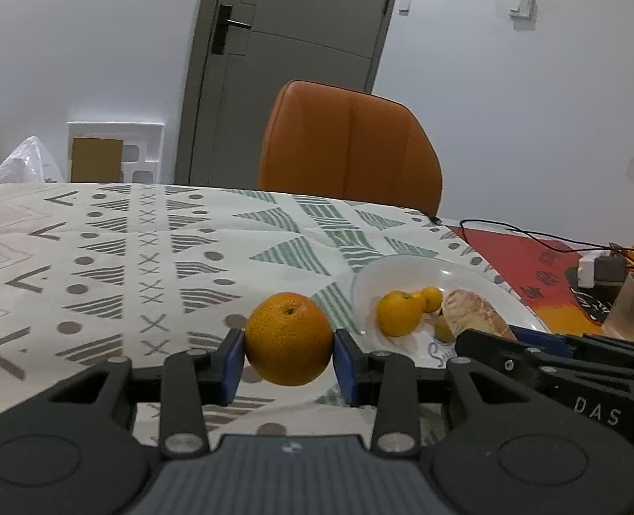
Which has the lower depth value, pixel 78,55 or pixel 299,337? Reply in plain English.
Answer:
For pixel 78,55 versus pixel 299,337, closer to the camera is pixel 299,337.
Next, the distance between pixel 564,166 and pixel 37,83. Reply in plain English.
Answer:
From pixel 564,166 to pixel 37,83 it is 198.0 centimeters.
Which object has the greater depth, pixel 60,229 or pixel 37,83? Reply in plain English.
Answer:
Of pixel 60,229 and pixel 37,83, the more remote from the camera is pixel 37,83.
